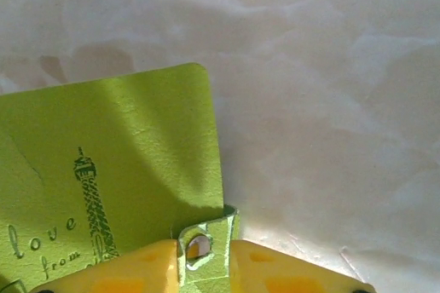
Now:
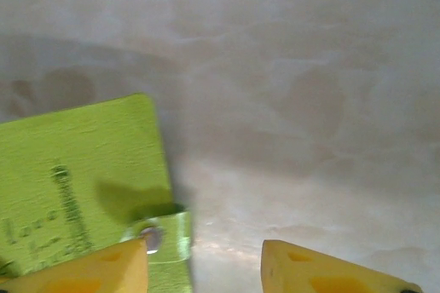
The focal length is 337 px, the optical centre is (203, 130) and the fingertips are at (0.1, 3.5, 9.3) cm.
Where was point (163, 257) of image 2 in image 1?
[208, 273]
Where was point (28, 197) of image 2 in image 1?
[41, 198]
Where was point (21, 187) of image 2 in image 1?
[33, 185]
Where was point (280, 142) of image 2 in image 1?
[364, 144]
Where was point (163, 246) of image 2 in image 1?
[209, 259]
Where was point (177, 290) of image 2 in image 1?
out of view
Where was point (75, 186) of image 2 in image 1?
[103, 187]
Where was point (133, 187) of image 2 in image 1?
[176, 191]
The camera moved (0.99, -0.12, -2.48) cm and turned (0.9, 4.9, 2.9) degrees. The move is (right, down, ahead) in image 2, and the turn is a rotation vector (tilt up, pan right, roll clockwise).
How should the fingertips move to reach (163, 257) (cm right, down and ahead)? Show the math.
In image 1: (208, 273)
Lens distortion: small
Corrected for the turn = (208, 273) rotated by (-0.9, -4.9, -2.9) degrees = (187, 280)
Disparity in x = 187 − 163 = 24 px
Pixels from centre = 187 − 203 = -16 px
Depth = (focal length × move right − pixels from centre × move ahead) / disparity = (337 × 0.99 − (-16) × (-2.48)) / 24 = (333.63 − 39.68) / 24 = 293.95 / 24 = 12.2 cm
Right of the camera = (x − centre x) × depth / focal length = (163 − 203) × 12.2 / 337 = -1.4 cm
Down from the camera = (y − centre y) × depth / focal length = (257 − 130) × 12.2 / 337 = 4.6 cm
Offset = (right, down, depth) − fingertips = (-1.4, 4.6, 12.2) − (0.1, 3.5, 9.3) = (-1.5, 1.1, 2.9) cm
Between the fingers? no
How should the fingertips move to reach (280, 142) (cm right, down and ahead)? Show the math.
In image 1: (364, 144)
Lens distortion: small
Corrected for the turn = (364, 144) rotated by (-0.9, -4.9, -2.9) degrees = (331, 142)
Disparity in x = 331 − 280 = 51 px
Pixels from centre = 331 − 203 = 128 px
Depth = (focal length × move right − pixels from centre × move ahead) / disparity = (337 × 0.99 − 128 × (-2.48)) / 51 = (333.63 − (-317.44)) / 51 = 651.07 / 51 = 12.8 cm
Right of the camera = (x − centre x) × depth / focal length = (280 − 203) × 12.8 / 337 = 2.9 cm
Down from the camera = (y − centre y) × depth / focal length = (142 − 130) × 12.8 / 337 = 0.5 cm
Offset = (right, down, depth) − fingertips = (2.9, 0.5, 12.8) − (0.1, 3.5, 9.3) = (2.8, -3.0, 3.5) cm
Between the fingers? no
